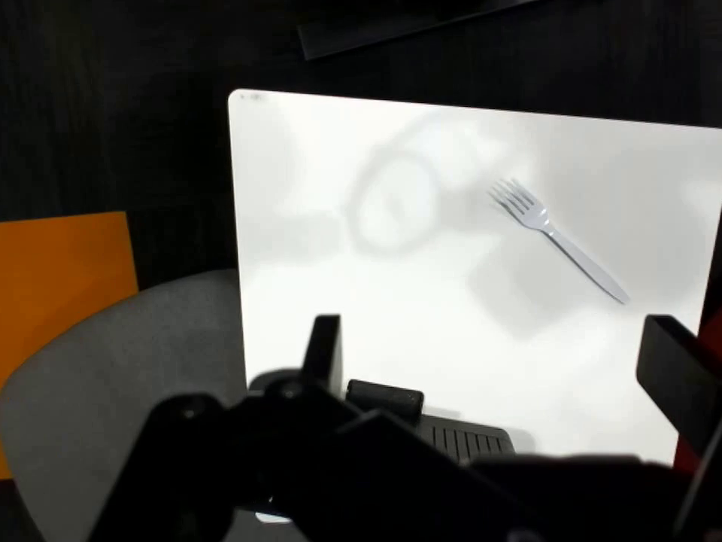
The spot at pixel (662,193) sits 49.1 cm from the camera.
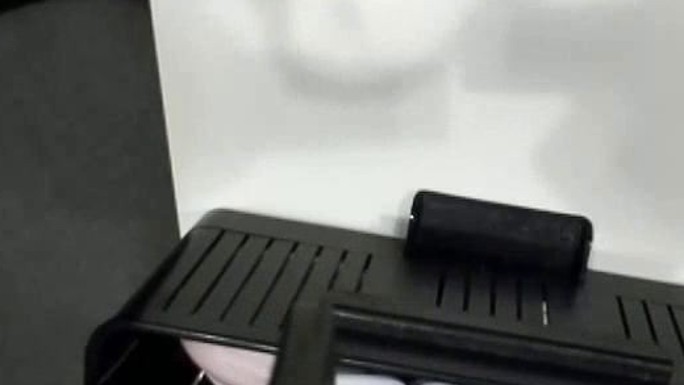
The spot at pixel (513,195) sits 39.9 cm from the camera.
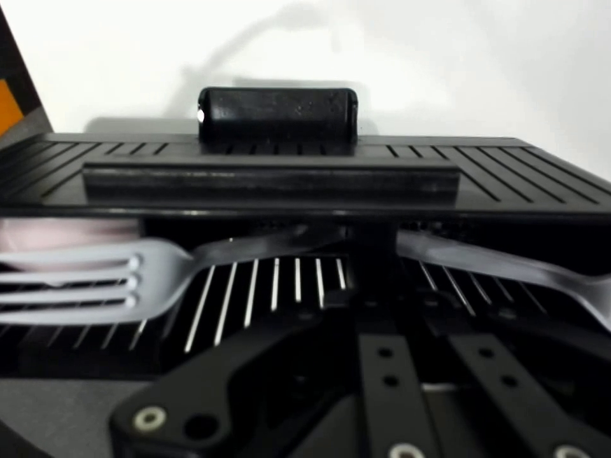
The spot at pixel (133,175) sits 14.1 cm from the camera.
